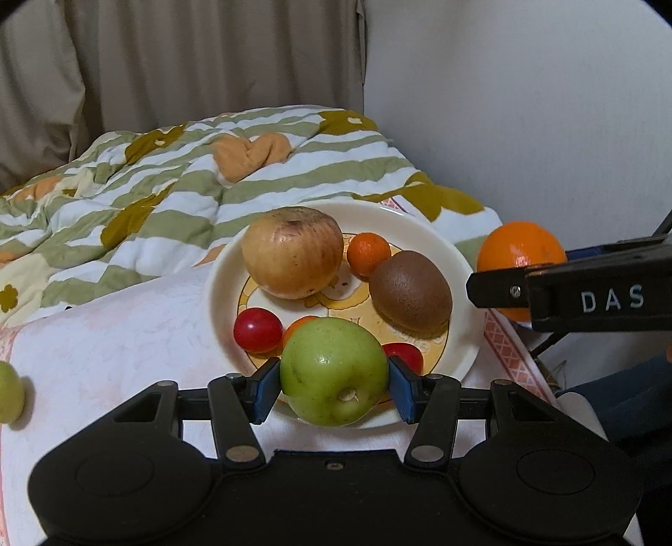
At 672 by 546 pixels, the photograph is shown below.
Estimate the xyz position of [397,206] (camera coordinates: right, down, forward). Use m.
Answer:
(0.073, -0.101, 0.352)

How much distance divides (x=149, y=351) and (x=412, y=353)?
197 millimetres

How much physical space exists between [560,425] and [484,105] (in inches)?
31.95

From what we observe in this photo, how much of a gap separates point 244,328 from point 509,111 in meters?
0.734

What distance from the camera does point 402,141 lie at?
3.318 ft

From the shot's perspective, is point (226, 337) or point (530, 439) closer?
point (530, 439)

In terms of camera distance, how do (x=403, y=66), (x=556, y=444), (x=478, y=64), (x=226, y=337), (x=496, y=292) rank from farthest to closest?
(x=403, y=66) → (x=478, y=64) → (x=226, y=337) → (x=496, y=292) → (x=556, y=444)

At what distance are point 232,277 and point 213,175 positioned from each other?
52.5 cm

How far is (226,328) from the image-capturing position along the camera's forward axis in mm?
207

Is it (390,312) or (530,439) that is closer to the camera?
(530,439)

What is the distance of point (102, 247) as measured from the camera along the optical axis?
21.23 inches

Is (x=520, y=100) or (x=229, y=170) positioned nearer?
(x=520, y=100)

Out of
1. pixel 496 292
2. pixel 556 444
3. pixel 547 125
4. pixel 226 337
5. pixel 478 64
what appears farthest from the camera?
pixel 478 64

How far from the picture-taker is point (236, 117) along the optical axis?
97.1 centimetres

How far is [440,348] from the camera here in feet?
0.717

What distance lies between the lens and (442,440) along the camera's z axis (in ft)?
0.219

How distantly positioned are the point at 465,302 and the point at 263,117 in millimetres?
1033

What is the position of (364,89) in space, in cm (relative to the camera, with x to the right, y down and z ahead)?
(12.1, -84.5, 110.1)

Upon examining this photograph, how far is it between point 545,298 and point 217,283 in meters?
0.205

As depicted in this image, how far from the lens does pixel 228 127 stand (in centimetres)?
89.5

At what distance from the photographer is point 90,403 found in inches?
7.07

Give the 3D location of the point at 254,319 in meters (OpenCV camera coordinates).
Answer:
(-0.053, 0.017, 0.201)

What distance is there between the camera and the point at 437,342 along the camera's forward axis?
0.223m
